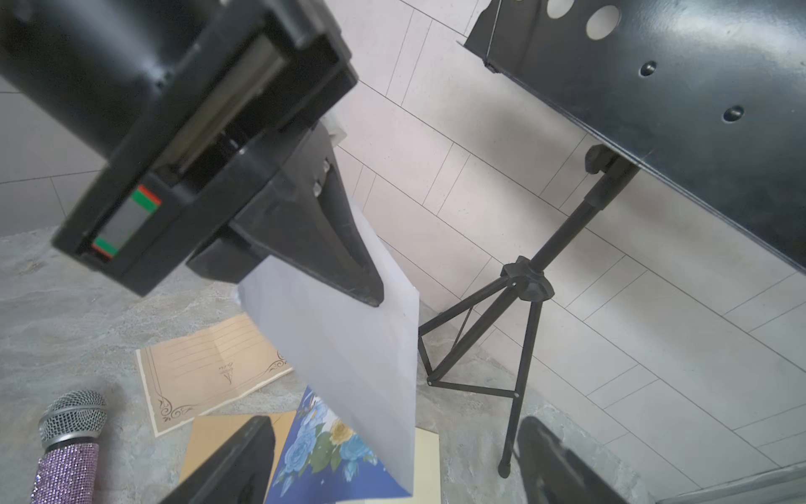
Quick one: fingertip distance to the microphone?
about 39.2 cm
